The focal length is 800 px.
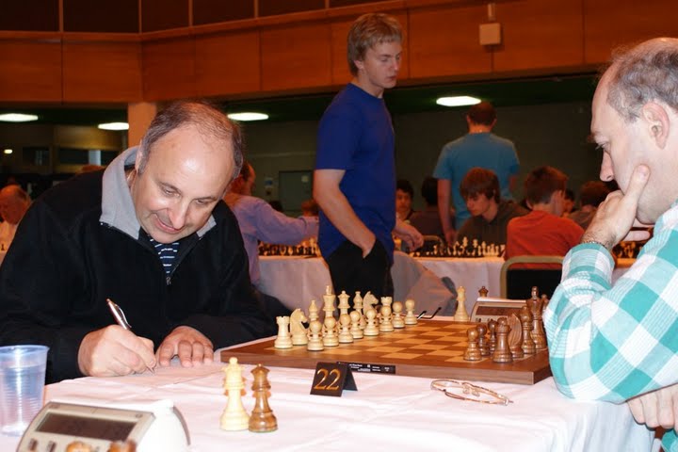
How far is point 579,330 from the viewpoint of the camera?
1.38 metres

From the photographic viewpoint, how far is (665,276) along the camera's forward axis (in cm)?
134

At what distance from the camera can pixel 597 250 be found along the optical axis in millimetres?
1592

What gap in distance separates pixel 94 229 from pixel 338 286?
4.38 ft

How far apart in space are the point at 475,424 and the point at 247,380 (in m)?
0.53

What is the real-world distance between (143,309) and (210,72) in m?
8.22

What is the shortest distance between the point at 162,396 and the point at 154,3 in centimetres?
955

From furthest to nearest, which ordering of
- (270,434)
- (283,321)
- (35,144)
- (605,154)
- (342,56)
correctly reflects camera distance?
(35,144) > (342,56) > (283,321) > (605,154) > (270,434)

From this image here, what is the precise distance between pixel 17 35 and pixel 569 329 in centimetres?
1030

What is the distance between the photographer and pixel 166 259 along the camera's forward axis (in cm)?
228

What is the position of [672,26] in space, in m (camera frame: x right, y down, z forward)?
(3.25, -1.94, 7.78)

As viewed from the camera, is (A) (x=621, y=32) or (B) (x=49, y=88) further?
(B) (x=49, y=88)

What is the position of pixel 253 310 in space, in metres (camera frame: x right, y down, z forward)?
(-0.26, 0.26, 2.42)

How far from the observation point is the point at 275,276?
6066 mm

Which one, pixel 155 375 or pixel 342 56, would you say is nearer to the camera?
pixel 155 375

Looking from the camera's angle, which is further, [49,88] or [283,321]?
[49,88]

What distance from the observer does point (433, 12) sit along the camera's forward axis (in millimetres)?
8805

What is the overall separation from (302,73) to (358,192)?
21.2 ft

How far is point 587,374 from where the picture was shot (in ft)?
4.48

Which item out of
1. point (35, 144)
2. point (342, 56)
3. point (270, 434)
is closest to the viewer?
point (270, 434)

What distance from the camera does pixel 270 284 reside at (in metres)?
6.12

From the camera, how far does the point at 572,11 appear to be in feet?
27.0

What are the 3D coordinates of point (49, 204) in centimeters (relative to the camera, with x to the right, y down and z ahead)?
(-77, -6, 213)
